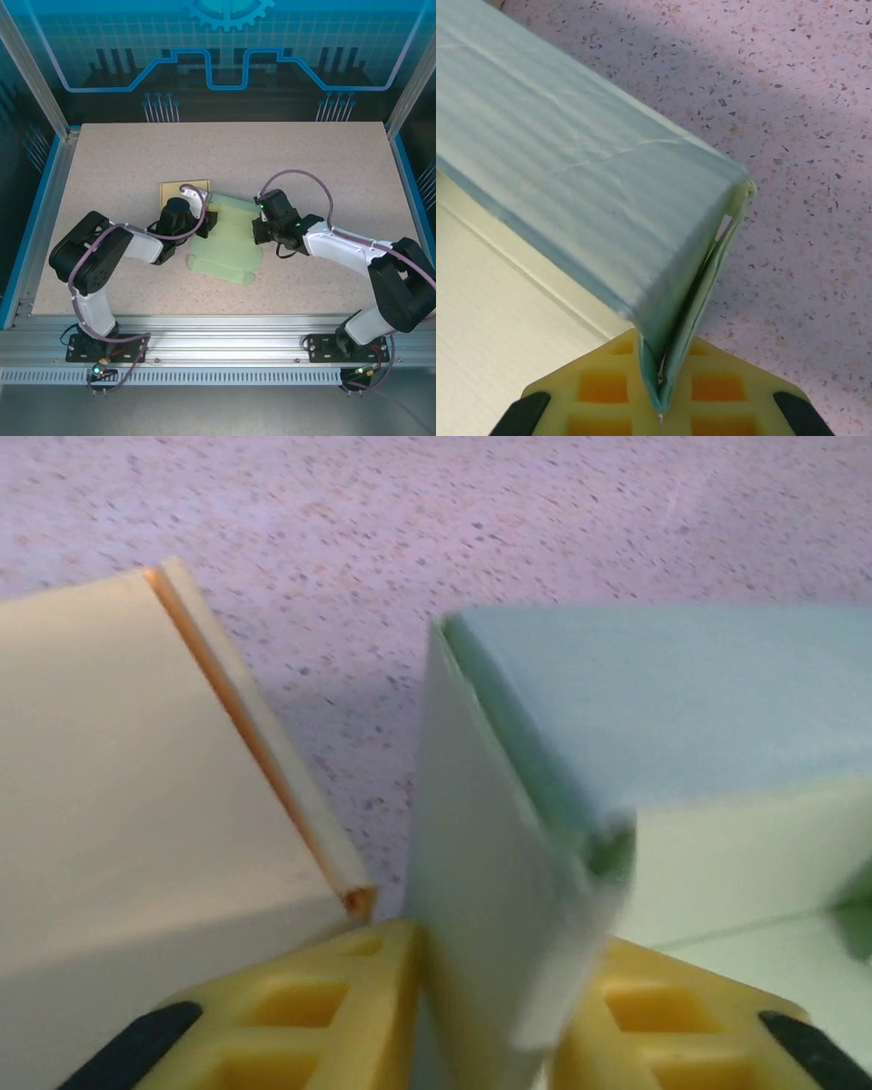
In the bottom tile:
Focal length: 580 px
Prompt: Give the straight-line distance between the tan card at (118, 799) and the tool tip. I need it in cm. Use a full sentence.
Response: The gap from the gripper tips to the tan card at (118, 799) is around 7.0cm.

